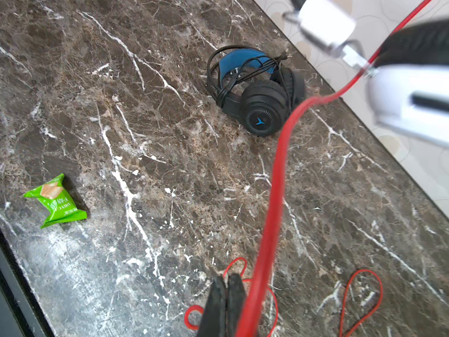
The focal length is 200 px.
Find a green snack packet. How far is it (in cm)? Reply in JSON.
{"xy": [51, 193], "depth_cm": 28.9}
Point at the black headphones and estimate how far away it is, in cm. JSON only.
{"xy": [266, 103], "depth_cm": 35.3}
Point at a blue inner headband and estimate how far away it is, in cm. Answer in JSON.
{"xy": [238, 56], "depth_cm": 45.1}
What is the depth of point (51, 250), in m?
0.293
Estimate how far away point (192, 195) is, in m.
0.363
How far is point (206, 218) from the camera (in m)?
0.355
